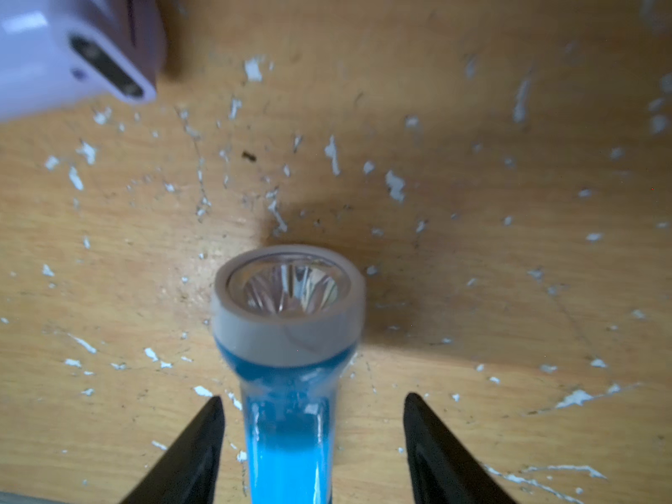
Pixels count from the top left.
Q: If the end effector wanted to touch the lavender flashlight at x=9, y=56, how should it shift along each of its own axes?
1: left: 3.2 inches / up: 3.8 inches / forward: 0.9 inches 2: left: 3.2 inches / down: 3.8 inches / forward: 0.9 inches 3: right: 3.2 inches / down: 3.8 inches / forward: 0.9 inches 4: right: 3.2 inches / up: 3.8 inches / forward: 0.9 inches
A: 1
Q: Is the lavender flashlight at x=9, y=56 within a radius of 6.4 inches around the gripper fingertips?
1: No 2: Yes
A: 2
